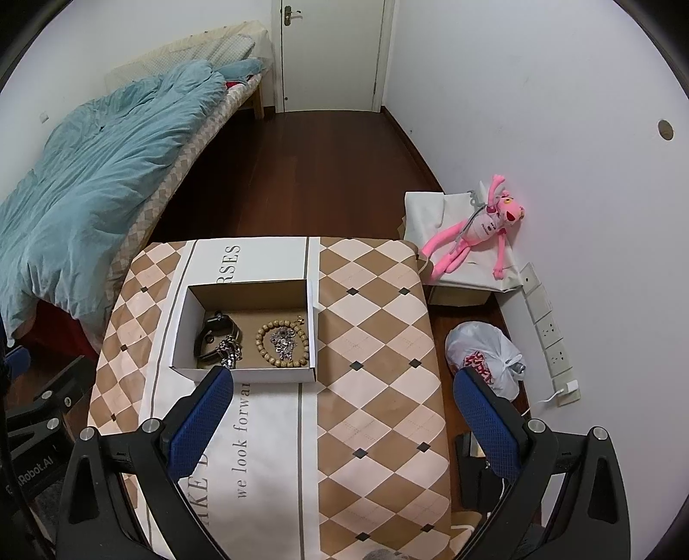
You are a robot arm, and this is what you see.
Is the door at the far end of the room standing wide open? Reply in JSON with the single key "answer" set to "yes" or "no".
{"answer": "no"}

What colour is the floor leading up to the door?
Dark reddish brown

what depth is the silver pendant at (281, 340) at
Answer in centimeters.
36.5 centimetres

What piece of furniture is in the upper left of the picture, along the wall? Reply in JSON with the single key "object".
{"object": "bed"}

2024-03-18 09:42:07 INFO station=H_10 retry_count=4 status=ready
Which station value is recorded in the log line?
The station recorded in the log line is H_10.

